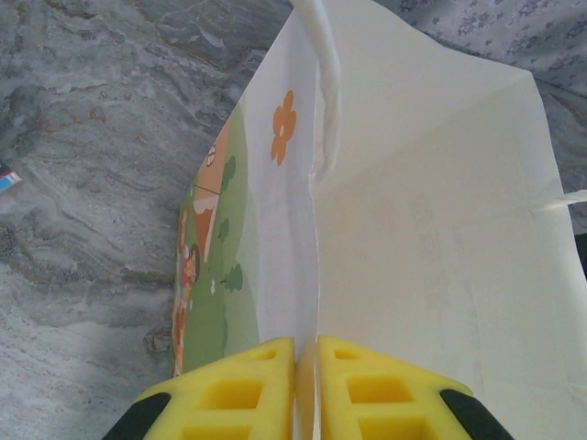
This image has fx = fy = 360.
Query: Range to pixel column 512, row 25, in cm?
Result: 56.6 centimeters
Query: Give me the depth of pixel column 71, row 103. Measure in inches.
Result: 12.9 inches
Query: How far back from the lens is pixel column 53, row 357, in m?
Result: 0.276 meters
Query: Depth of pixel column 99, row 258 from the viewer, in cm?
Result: 30.6 centimeters
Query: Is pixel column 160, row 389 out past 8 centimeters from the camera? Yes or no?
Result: No
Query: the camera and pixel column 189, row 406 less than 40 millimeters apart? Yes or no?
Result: No
